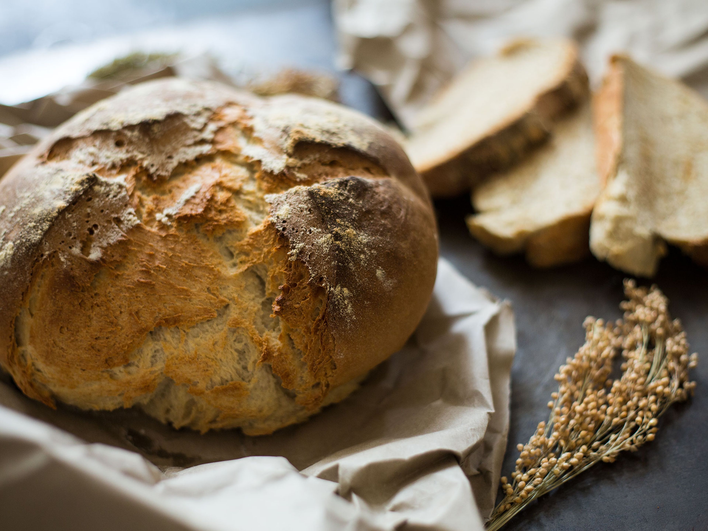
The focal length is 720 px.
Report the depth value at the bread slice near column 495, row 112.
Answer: Roughly 0.394 m
